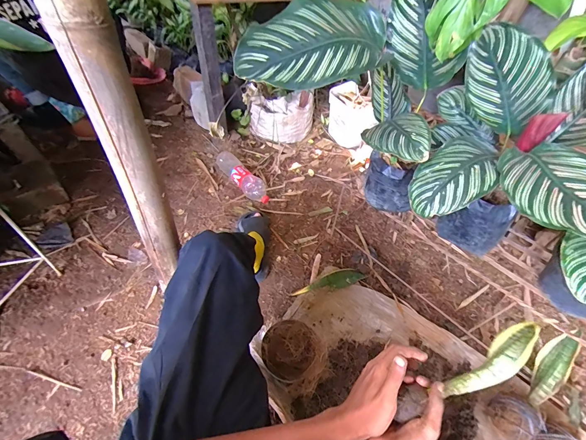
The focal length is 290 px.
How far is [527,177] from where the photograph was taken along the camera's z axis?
481mm

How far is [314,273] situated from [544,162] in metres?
0.677

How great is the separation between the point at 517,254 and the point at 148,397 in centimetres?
126.4

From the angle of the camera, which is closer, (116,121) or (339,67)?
(116,121)

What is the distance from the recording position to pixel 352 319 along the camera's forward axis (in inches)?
34.93

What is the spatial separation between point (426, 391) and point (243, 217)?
2.713 feet

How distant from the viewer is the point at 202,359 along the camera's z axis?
43.1cm

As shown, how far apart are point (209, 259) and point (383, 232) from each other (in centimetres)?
81.4

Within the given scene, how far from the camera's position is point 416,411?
386 mm

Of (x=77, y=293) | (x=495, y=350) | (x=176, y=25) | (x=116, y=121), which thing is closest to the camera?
(x=116, y=121)

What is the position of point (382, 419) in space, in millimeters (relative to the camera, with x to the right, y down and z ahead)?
(114, 253, 369)

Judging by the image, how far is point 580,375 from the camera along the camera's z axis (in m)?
0.832

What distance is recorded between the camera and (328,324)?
0.869 metres

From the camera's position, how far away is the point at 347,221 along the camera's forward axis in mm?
1157

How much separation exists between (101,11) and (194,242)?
335 millimetres

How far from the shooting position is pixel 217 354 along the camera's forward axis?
1.452ft

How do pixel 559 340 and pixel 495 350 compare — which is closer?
pixel 495 350

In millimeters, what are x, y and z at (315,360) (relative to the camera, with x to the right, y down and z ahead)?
(51, 324, 676)

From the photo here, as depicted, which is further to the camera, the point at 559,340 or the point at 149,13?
the point at 149,13

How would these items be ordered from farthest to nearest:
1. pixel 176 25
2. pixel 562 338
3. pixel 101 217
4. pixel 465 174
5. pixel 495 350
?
pixel 176 25, pixel 101 217, pixel 562 338, pixel 465 174, pixel 495 350

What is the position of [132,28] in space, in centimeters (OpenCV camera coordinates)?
(-92.3, -110.5, 168.1)

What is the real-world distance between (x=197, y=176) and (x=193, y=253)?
33.96 inches

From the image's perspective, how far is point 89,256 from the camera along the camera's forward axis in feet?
3.196
